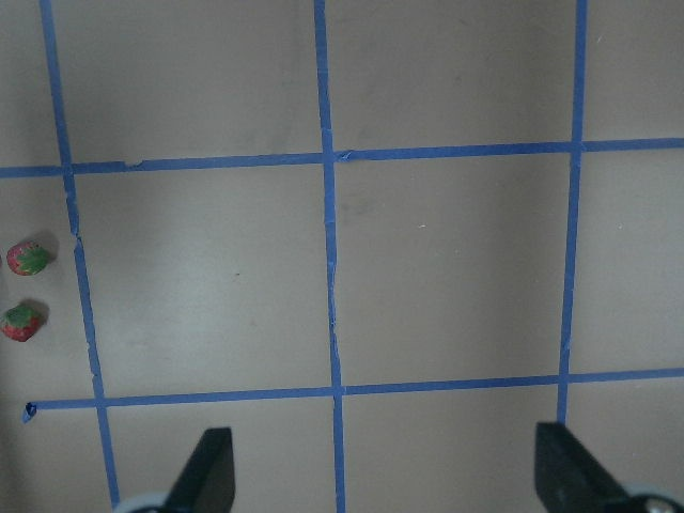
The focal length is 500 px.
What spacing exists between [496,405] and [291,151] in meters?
0.337

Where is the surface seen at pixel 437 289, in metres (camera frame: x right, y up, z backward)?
(0.094, -0.031, -0.496)

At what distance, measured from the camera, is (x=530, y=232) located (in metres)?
0.487

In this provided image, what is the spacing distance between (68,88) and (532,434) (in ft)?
1.883

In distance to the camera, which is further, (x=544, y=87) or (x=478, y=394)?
(x=478, y=394)

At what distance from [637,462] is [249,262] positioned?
1.555 ft

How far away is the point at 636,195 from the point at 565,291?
4.50 inches

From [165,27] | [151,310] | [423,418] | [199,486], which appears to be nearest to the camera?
[199,486]

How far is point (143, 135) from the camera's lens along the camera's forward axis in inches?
18.02

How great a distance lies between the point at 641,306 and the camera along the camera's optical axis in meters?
0.506

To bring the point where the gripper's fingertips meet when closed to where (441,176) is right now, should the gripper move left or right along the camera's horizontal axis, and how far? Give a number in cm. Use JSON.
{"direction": "right", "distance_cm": 8.2}

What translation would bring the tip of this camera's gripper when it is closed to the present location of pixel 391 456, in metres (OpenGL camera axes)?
(0.040, -0.156, -0.374)

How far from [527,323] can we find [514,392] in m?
0.077

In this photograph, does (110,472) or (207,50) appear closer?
(207,50)

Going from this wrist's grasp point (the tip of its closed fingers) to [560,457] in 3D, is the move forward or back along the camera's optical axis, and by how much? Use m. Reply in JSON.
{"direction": "back", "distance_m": 0.032}

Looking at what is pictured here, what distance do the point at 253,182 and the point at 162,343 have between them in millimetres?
188

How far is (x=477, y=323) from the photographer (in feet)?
1.656

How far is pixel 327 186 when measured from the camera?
47.2cm

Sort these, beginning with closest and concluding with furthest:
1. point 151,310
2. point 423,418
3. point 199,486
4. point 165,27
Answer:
1. point 199,486
2. point 165,27
3. point 151,310
4. point 423,418

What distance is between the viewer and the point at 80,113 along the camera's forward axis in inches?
17.79

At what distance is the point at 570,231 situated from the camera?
0.488 meters

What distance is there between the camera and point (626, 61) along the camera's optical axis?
456mm

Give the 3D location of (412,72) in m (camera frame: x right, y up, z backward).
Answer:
(0.062, 0.170, -0.453)

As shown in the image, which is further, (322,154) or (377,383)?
(377,383)

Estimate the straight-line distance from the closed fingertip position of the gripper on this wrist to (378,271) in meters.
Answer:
0.335

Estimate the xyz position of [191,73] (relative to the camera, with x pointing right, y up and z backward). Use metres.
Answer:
(-0.137, 0.167, -0.448)

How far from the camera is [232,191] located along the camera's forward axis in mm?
471
